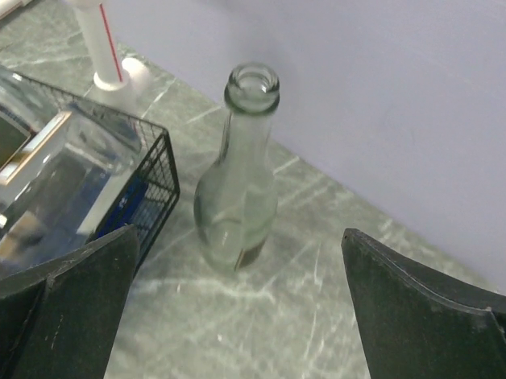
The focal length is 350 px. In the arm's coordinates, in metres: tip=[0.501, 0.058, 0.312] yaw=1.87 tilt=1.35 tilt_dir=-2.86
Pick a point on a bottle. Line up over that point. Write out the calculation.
Bottle: pixel (234, 201)
Spot straight below the gripper: (222, 324)
Offset right in the image: about 0.002 m
Offset up in the image: about 0.074 m
Image right, in the arm's axes = (cos(yaw), sin(yaw)) = (cos(1.87), sin(1.87)) = (-0.295, 0.956)
Image up, in the arm's axes = (-sin(yaw), cos(yaw)) = (-0.956, -0.295)
Move = offset right * image right + offset up * image up = 0.002 * (-0.295, 0.956) + 0.074 * (-0.956, -0.295) = (-0.071, -0.020) m
Target = tip + move = (0.501, 0.058) + (-0.071, -0.020) = (0.430, 0.038) m
Length of the move = sqrt((-0.071)^2 + (-0.020)^2) = 0.074 m
Lined up before moving (within 0.02 m)? 0.074 >= 0.02, so no
